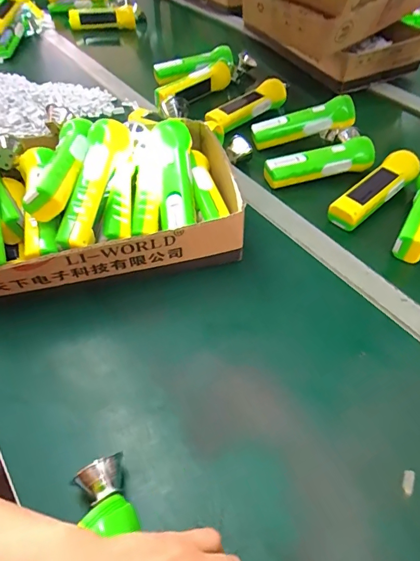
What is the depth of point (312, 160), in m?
0.606
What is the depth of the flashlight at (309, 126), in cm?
68.3
